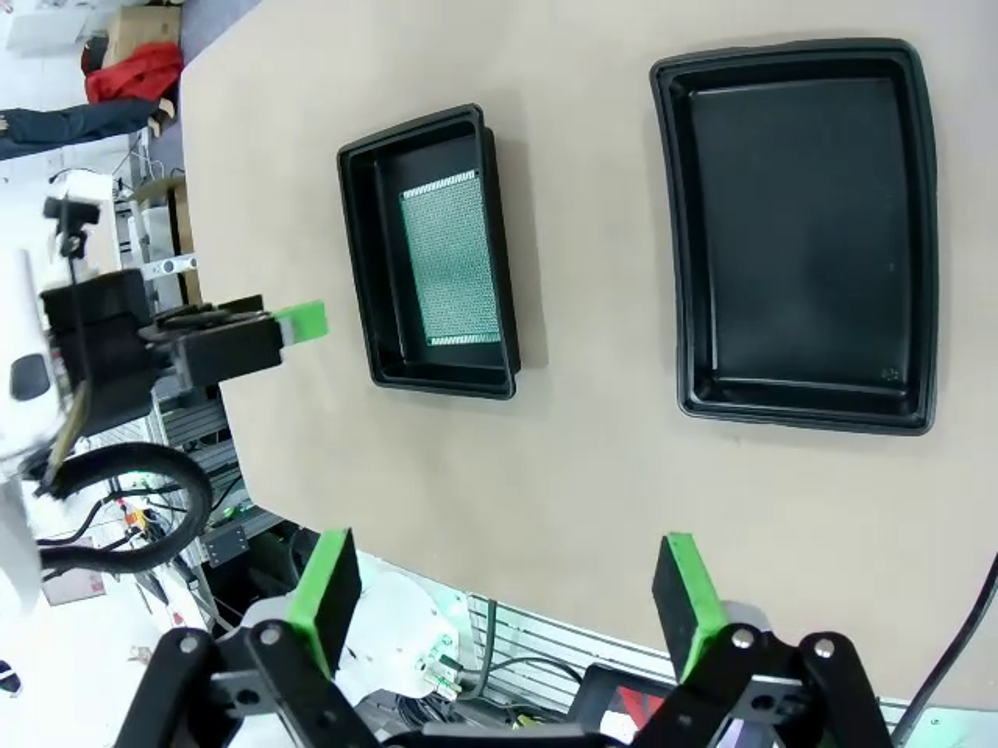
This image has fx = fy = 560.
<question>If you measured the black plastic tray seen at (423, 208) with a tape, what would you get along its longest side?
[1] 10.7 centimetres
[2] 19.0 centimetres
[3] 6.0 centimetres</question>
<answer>[2] 19.0 centimetres</answer>
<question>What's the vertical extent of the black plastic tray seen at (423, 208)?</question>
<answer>3.1 centimetres</answer>
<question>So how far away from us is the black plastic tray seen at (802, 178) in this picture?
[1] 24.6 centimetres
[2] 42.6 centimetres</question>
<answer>[1] 24.6 centimetres</answer>
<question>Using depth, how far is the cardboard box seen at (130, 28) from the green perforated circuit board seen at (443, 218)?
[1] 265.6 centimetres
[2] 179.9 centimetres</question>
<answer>[1] 265.6 centimetres</answer>
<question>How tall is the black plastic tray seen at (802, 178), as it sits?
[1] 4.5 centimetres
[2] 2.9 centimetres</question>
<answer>[2] 2.9 centimetres</answer>
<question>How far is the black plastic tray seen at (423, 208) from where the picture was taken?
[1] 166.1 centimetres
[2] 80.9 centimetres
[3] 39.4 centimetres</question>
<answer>[3] 39.4 centimetres</answer>
